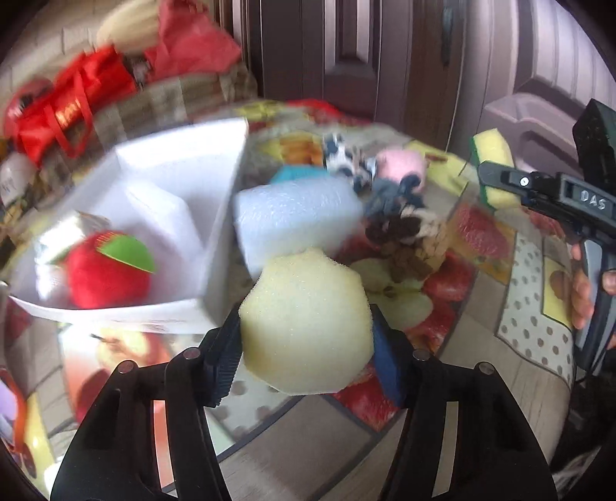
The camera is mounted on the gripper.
Out of the pink fluffy ball at x=402, y=166 and the yellow sponge at x=495, y=150, which one is the farther away?

The pink fluffy ball

how far away is the black-and-white patterned soft toy at x=349, y=164 from the camera in this shot
Report lengths in cm.

Roughly 20.3cm

How far back from pixel x=240, y=441 is pixel x=413, y=215 along the optical axis in cm?

Roughly 5.7cm

Depth check: which is nearer the camera, pixel x=374, y=190 or the white box at x=185, y=181?

Pixel x=374, y=190

How far into the scene is pixel x=434, y=89, counting from the camera in cm?

Roughly 35.8cm

